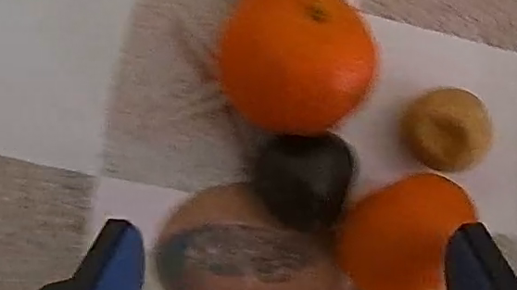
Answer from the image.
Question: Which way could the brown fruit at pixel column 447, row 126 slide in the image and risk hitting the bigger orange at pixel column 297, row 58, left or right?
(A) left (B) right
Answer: A

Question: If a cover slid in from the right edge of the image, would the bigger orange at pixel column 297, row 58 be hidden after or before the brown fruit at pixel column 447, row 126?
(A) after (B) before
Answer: A

